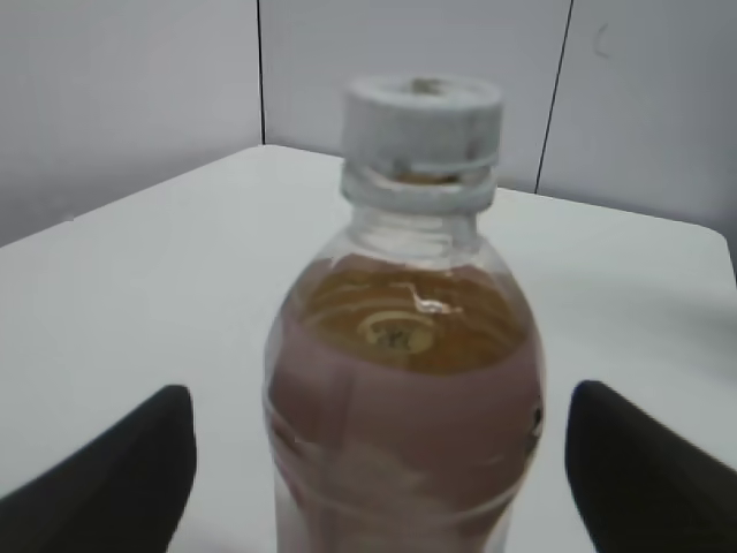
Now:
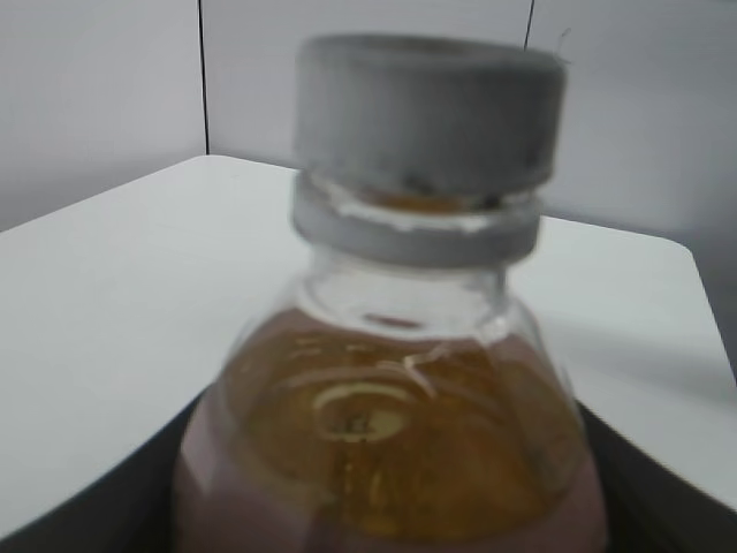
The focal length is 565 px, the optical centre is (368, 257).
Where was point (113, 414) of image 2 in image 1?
[195, 361]
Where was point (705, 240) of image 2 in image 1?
out of view
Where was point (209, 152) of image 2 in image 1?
[265, 141]
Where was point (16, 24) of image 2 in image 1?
[103, 27]
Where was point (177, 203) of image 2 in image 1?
[239, 188]
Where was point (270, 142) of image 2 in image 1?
[321, 132]
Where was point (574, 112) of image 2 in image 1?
[612, 103]
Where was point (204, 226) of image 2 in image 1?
[263, 208]
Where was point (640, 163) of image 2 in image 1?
[677, 152]
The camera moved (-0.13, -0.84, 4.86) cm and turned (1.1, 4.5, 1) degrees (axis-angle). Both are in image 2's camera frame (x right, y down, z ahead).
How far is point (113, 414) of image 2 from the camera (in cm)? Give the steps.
Match in image 1: (195, 361)
Lens distortion: small
Corrected for the turn = (195, 361) rotated by (-1.1, -4.5, -1) degrees = (146, 379)
Disparity in y = 379 − 414 = -35 px
Pixels from centre = 379 − 257 = 122 px
Depth = (focal length × move down − pixels from centre × move ahead) / disparity = (565 × (-0.84) − 122 × 4.86) / (-35) = (-474.6 − 592.92) / (-35) = -1067.52 / (-35) = 30.5 cm
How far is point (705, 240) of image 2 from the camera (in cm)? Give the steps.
Match in image 1: out of view, so can't triangulate
Estimated depth ≈ 60.4 cm
